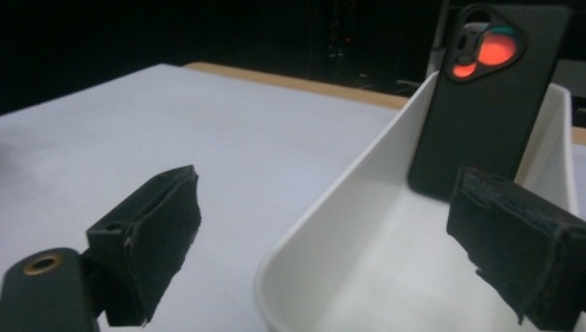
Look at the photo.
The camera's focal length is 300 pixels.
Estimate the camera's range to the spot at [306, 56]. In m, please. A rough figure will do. From the lens, the spot at [306, 56] is about 1.55 m away.
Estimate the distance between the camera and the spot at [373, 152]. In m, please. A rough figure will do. The z-distance from the camera to the spot at [373, 152] is 0.18 m.
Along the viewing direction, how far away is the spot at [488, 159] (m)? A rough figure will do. From the viewpoint of this photo, the spot at [488, 159] is 0.24 m away.
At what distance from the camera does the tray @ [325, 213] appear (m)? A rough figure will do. The distance between the camera and the tray @ [325, 213] comes out to 0.14 m.
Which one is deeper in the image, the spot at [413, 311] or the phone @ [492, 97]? Of the phone @ [492, 97] and the spot at [413, 311], the one sitting further away is the phone @ [492, 97].
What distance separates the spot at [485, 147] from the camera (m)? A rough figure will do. From where the picture was taken, the spot at [485, 147] is about 0.24 m away.
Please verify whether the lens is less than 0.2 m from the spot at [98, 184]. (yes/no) No
